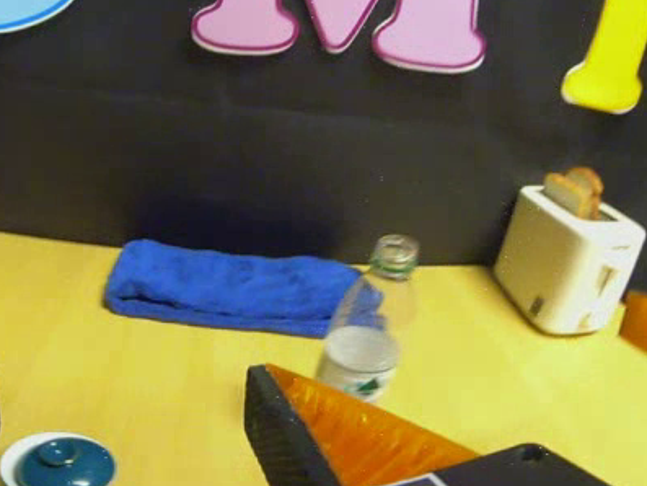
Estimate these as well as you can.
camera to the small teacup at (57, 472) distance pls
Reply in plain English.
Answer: Close to 291 millimetres.
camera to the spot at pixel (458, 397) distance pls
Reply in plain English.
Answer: Close to 532 millimetres.
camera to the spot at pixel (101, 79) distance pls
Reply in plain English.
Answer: Close to 524 millimetres.
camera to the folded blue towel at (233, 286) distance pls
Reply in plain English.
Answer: Close to 652 millimetres.
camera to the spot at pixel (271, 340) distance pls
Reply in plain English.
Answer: Close to 589 millimetres.
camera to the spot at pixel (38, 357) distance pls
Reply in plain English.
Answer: Close to 466 millimetres.
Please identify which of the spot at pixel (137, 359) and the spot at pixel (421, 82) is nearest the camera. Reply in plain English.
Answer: The spot at pixel (137, 359).
